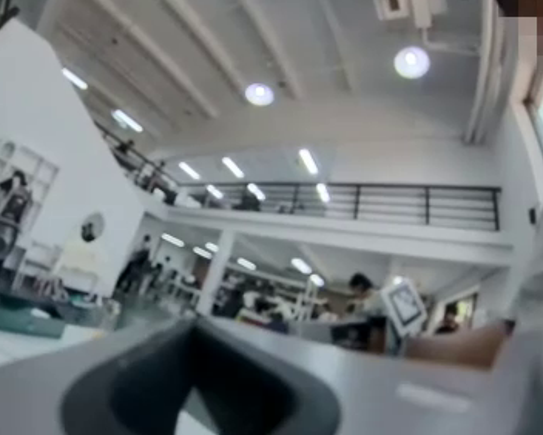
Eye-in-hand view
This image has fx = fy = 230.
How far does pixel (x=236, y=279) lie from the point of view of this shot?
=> I'd estimate 478 centimeters.
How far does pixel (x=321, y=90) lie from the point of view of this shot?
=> I'd estimate 558 centimeters.
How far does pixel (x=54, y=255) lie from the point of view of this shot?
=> I'd estimate 240 centimeters.
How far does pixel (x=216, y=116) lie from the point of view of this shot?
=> I'd estimate 684 centimeters.
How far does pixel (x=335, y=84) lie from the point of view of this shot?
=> I'd estimate 531 centimeters.
